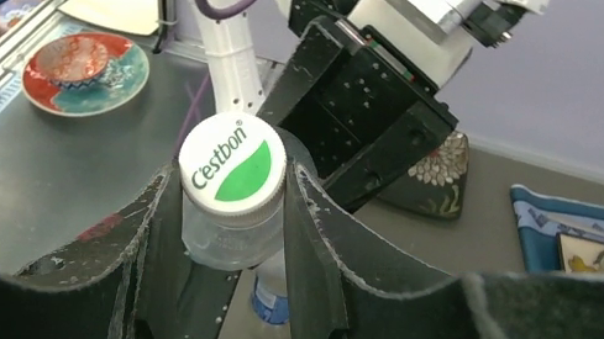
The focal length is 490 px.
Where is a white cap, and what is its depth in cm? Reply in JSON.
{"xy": [232, 155], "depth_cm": 14.0}
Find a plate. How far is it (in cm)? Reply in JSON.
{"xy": [126, 75], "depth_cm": 85.9}
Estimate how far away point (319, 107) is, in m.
0.27
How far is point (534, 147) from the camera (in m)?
0.86
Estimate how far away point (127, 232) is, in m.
0.09
